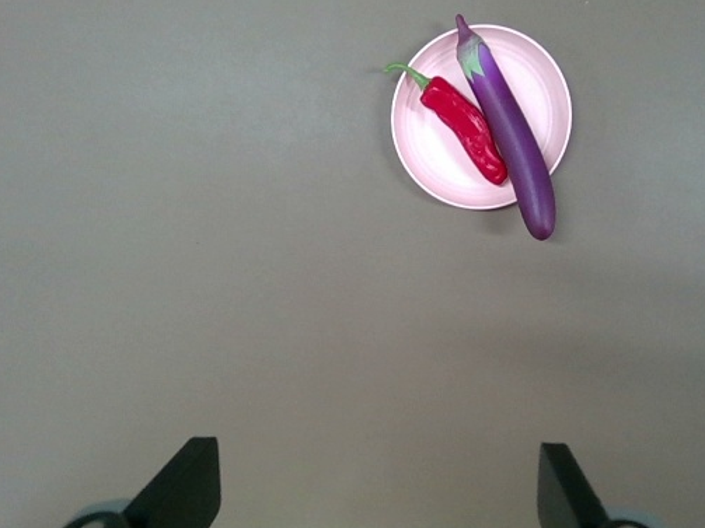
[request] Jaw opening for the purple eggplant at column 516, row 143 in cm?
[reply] 3.7 centimetres
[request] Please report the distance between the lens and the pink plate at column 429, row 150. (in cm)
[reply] 62.5 centimetres
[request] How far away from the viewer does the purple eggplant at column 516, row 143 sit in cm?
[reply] 56.3 centimetres
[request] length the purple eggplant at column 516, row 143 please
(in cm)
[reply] 24.5 centimetres
